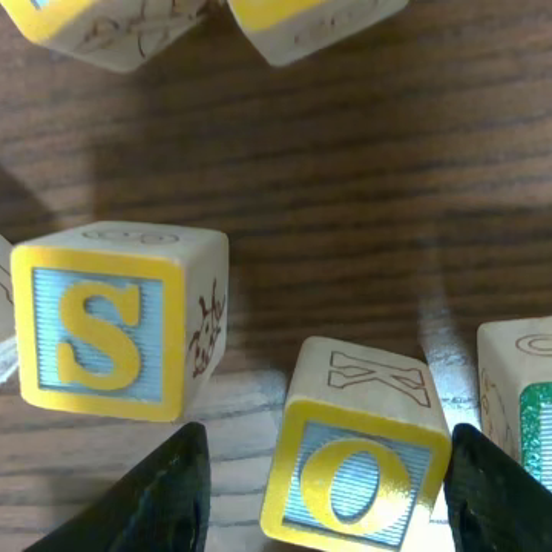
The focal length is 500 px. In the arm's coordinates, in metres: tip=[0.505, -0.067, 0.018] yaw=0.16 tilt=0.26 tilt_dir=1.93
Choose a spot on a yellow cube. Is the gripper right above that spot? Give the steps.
Yellow cube: at (120, 282)
Spot straight below the gripper: (317, 453)
Error right in the picture ≈ -0.033 m
Error up in the picture ≈ 0.035 m
Picture right, in the arm's axes = (cos(yaw), sin(yaw)) = (cos(0.16), sin(0.16)) = (0.987, 0.159)
Picture up, in the arm's axes = (-sin(yaw), cos(yaw)) = (-0.159, 0.987)
Move = error right · picture right + error up · picture up = -0.033 · (0.987, 0.159) + 0.035 · (-0.159, 0.987) = (-0.038, 0.029) m
New position = tip + move = (0.505, -0.067) + (-0.038, 0.029) = (0.467, -0.038) m
Distance to move = √((-0.038)² + 0.029²) = 0.048 m
Lined up (within 0.02 m)? 0.048 ≥ 0.02, so no
